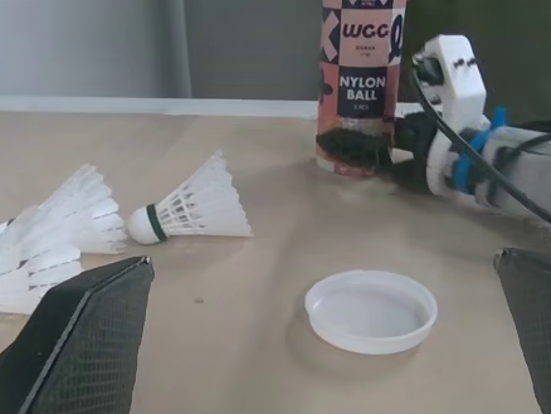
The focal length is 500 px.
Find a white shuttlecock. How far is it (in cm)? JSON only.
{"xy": [204, 205], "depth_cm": 34.1}
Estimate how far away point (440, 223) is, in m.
0.378
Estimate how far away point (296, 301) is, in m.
0.299
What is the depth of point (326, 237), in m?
0.363
